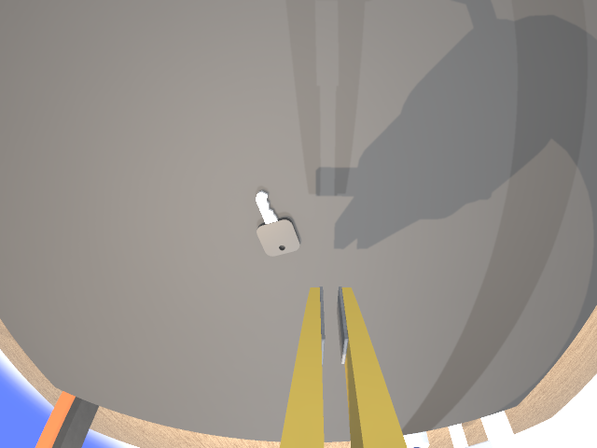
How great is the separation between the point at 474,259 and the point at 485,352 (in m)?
0.150

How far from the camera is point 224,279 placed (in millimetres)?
200

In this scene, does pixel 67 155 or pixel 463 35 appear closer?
pixel 463 35

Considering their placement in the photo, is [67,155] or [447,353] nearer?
[67,155]

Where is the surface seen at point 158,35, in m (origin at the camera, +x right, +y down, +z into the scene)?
(-0.081, -0.106, 0.124)

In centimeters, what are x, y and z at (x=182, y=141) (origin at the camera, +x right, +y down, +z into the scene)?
(-6.9, -4.9, 15.4)

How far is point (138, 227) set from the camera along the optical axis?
183 millimetres

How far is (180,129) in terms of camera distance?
15.0 centimetres

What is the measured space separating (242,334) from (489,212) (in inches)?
8.56

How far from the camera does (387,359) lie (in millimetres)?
243

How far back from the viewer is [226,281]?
7.92 inches

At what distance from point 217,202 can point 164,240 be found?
5.4 cm

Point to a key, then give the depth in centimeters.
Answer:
(275, 230), 17.6 centimeters

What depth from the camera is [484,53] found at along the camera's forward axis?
12.0 centimetres

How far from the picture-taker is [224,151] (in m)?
0.157

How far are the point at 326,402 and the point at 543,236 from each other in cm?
28.6

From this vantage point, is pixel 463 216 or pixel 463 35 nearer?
pixel 463 35

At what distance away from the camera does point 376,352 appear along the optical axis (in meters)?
0.237
